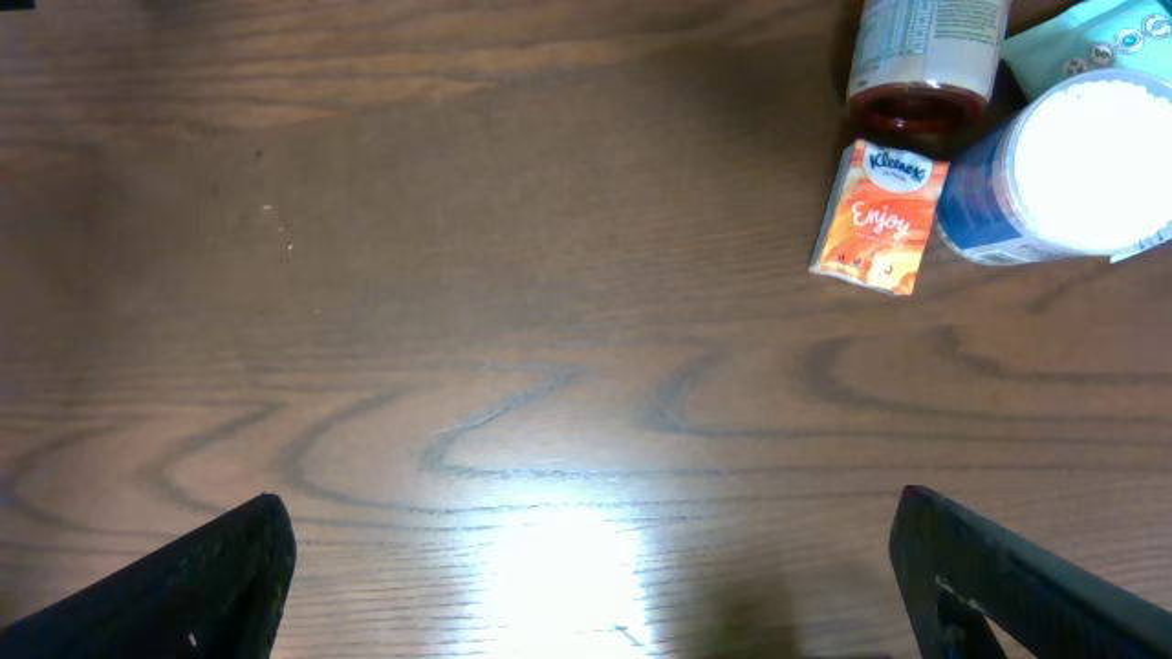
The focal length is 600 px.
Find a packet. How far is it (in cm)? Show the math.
Pixel: (889, 183)
Endpoints: (860, 284), (897, 151)
Size in pixels = sqrt((897 - 860)**2 + (284 - 151)**2) = 138 px
Physical size ~ 7.2 cm
Distance = focal length * physical size / size in pixels = 600 * 7.2 / 138 = 31.3 cm
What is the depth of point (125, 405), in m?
0.393
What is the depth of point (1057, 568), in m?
0.067
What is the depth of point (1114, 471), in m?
0.328
